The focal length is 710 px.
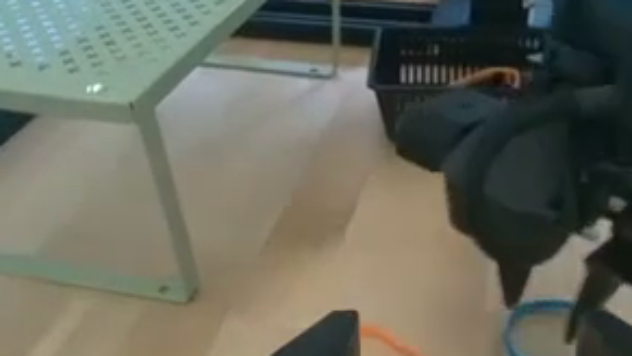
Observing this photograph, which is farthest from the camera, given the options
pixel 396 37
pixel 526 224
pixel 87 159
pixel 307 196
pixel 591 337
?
pixel 396 37

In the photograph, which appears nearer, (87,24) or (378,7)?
(87,24)

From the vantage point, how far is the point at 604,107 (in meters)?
0.24

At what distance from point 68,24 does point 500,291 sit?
0.28 metres

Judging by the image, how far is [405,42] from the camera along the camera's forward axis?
1.949 ft

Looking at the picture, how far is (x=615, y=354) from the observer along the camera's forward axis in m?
0.08

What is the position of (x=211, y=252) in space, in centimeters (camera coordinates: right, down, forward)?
(-6.4, 4.8, 44.9)

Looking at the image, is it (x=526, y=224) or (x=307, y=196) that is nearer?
(x=526, y=224)

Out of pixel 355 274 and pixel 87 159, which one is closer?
pixel 355 274

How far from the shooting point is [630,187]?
0.27 meters

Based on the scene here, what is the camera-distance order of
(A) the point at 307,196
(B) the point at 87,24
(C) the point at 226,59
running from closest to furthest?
(B) the point at 87,24 → (A) the point at 307,196 → (C) the point at 226,59

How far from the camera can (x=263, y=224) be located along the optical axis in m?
0.47

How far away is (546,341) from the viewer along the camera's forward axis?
364 mm

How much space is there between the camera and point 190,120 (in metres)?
0.59

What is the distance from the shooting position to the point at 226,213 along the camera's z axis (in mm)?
483

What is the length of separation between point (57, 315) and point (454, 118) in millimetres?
251

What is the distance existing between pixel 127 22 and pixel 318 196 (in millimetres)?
168

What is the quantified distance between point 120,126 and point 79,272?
178 mm

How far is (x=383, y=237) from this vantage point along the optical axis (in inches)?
17.63

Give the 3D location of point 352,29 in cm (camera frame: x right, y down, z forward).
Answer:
(3.7, -14.2, 68.5)

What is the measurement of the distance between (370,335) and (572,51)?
0.623 feet

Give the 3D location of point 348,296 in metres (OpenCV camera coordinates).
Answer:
(0.020, 0.069, 0.407)
